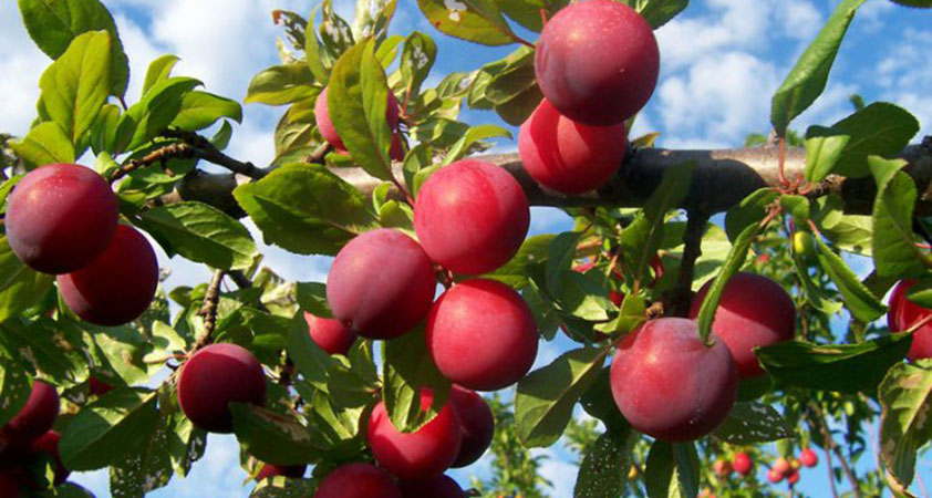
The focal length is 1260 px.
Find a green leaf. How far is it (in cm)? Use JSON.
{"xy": [834, 363], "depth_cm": 38.7}
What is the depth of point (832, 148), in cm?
39.3
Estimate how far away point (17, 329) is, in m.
0.531
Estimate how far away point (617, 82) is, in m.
0.385
